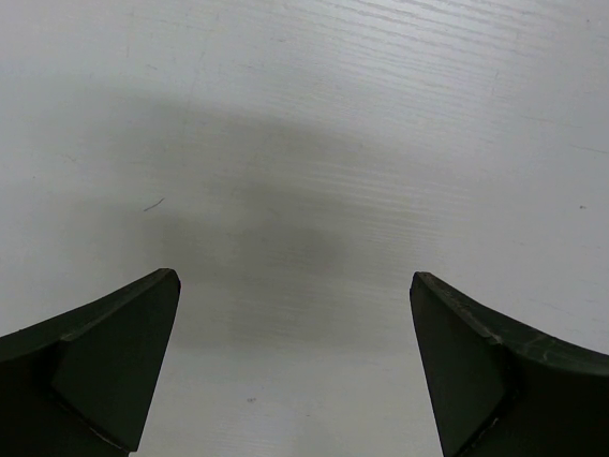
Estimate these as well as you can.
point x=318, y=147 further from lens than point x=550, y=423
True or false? true
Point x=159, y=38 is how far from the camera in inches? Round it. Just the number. 7
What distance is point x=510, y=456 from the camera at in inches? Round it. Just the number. 3
